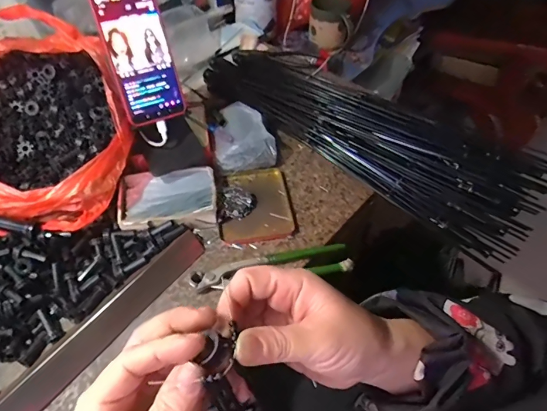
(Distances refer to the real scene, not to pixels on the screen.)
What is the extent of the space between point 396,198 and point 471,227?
100mm

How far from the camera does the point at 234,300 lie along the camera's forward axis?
23.2 cm

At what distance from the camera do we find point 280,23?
887mm

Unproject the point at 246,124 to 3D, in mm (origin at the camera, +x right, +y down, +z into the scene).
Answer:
(-41, -122, 586)

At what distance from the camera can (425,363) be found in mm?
256

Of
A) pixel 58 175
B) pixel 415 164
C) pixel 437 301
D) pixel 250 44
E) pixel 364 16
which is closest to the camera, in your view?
pixel 437 301

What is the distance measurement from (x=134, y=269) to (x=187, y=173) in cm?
15.2

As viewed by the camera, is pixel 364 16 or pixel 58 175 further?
pixel 364 16

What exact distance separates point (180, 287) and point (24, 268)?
0.600 ft

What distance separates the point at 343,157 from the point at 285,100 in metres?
0.137

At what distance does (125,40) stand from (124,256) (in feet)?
0.868

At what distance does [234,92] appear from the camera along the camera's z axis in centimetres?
65.4

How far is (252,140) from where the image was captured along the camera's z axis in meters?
0.576

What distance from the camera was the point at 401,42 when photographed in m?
1.196

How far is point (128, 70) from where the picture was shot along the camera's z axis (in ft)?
1.561

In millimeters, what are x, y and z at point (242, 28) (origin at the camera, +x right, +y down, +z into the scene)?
(-64, -362, 796)

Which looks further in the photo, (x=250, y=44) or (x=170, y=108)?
(x=250, y=44)

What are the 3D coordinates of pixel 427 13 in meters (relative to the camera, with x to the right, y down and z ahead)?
(0.426, -0.534, 1.104)

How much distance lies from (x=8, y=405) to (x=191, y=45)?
61.4 centimetres

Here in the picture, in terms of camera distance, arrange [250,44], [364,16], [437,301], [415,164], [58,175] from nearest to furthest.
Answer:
[437,301] < [58,175] < [415,164] < [250,44] < [364,16]

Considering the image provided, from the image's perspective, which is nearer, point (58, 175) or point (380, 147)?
point (58, 175)

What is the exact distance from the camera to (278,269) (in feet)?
0.796

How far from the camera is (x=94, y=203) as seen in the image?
483 millimetres
